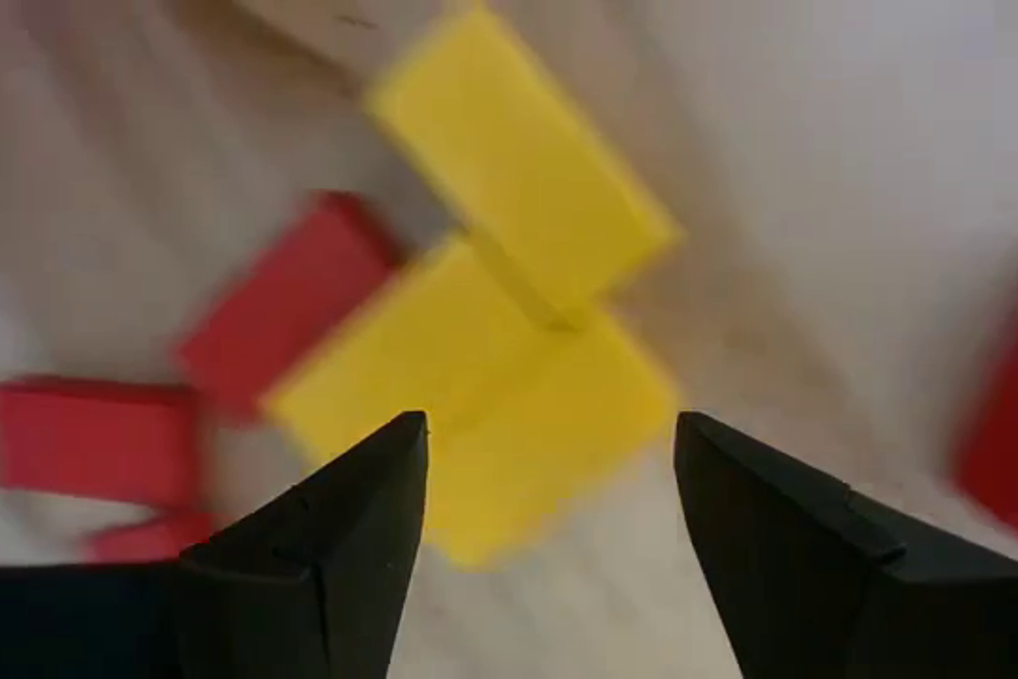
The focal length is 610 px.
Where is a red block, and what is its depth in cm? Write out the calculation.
Pixel: (332, 261)
Opposite edges: (204, 393), (373, 217)
Size in the image = √((373 − 204)² + (393 − 217)²) = 244 px
Actual size ≈ 6.2 cm
Distance = focal length × actual size ÷ size in the image = 610 × 6.2 ÷ 244 = 15.5 cm
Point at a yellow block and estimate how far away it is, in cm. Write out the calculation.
Pixel: (470, 104)
Opposite edges: (418, 48), (618, 281)
Size in the image = √((618 − 418)² + (281 − 48)²) = 307 px
Actual size ≈ 5.9 cm
Distance = focal length × actual size ÷ size in the image = 610 × 5.9 ÷ 307 = 11.7 cm
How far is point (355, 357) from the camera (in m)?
0.132
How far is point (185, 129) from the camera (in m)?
0.157
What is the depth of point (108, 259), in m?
0.167
